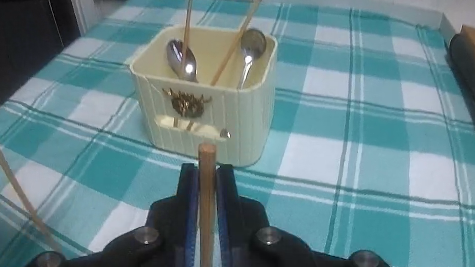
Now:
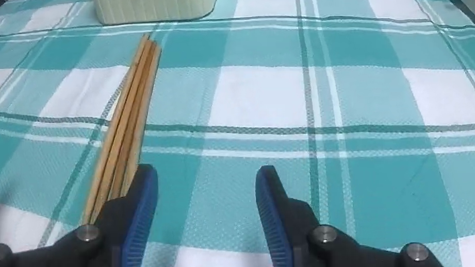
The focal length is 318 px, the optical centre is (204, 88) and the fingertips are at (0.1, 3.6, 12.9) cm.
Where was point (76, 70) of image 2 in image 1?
[122, 204]
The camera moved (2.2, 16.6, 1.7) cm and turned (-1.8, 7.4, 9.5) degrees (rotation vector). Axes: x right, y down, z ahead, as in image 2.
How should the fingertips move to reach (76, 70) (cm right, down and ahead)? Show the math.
In image 1: (122, 204)
Lens distortion: too large to triangulate
Depth: about 32.8 cm
Right of the camera: about -14.1 cm
Down from the camera: about -1.9 cm
Offset = (right, down, depth) - fingertips = (-14.1, -1.9, 32.8) - (0.1, 3.6, 12.9) = (-14.2, -5.5, 19.9) cm
Between the fingers? no
